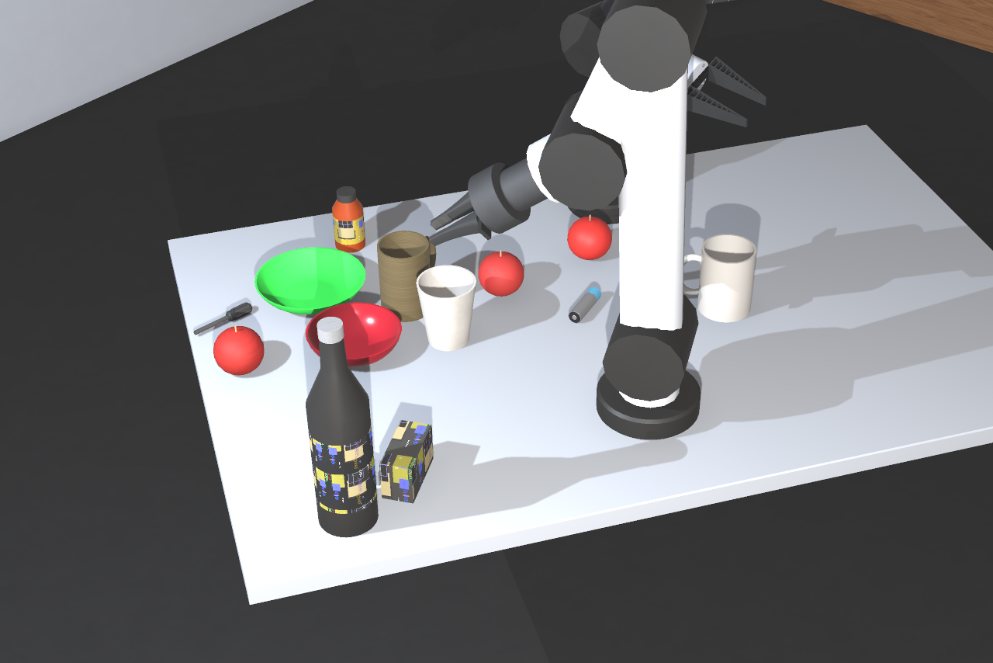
The z-distance from the camera to the bottle at (340, 440) is 1.85 m.
The segment joining the mug at (403, 272) and the bottle at (340, 440) has a length of 0.46 m.
Straight-line distance, the bowl at (361, 331) to the screwdriver at (229, 316): 0.20 m.
From the lens, the surface at (627, 418) is about 2.07 m away.
The surface at (582, 461) appears at a camera distance of 2.06 m.
In camera coordinates, the mug at (403, 272) has a depth of 2.26 m.
Looking at the screwdriver at (229, 316) and the surface at (192, 520), what sits nearer the lens is the screwdriver at (229, 316).
Relative to the camera, the surface at (250, 174) sits at a depth of 4.23 m.
